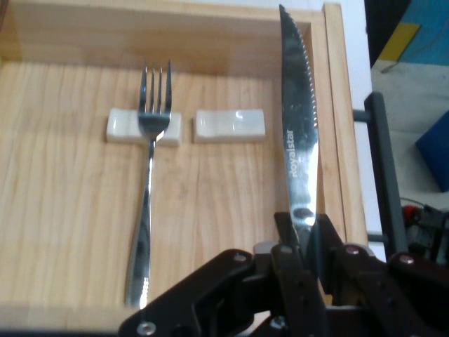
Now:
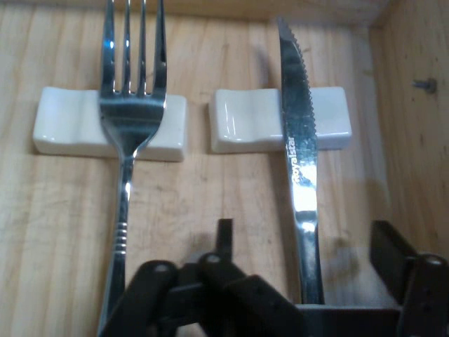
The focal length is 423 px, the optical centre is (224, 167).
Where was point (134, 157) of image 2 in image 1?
[155, 143]
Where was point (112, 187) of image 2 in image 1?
[143, 159]
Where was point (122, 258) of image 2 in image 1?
[148, 190]
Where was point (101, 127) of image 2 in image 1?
[139, 128]
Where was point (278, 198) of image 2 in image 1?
[228, 166]
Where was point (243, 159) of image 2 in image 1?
[211, 147]
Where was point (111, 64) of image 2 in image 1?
[144, 96]
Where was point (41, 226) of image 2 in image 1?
[108, 177]
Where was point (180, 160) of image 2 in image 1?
[177, 146]
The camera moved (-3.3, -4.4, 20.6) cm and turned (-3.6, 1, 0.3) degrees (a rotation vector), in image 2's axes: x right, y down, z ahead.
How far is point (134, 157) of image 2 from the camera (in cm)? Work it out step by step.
In image 1: (155, 143)
Lens distortion: small
With the camera's turn undone = (155, 143) rotated by (3.6, -1, -0.3) degrees = (147, 116)
Parallax in y = 116 − 157 = -41 px
Pixels from centre = 116 − 167 = -51 px
Depth = (focal length × move down − pixels from centre × move ahead) ÷ parallax = (423 × (-4.4) − (-51) × 20.6) ÷ (-41) = (-1861.2 − (-1050.6)) ÷ (-41) = -810.6 ÷ (-41) = 19.8 cm
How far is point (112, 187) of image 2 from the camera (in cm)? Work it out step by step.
In image 1: (143, 159)
Lens distortion: small
With the camera's turn undone = (143, 159) rotated by (3.6, -1, -0.3) degrees = (135, 133)
Parallax in y = 133 − 187 = -54 px
Pixels from centre = 133 − 167 = -34 px
Depth = (focal length × move down − pixels from centre × move ahead) ÷ parallax = (423 × (-4.4) − (-34) × 20.6) ÷ (-54) = (-1861.2 − (-700.4)) ÷ (-54) = -1160.8 ÷ (-54) = 21.5 cm
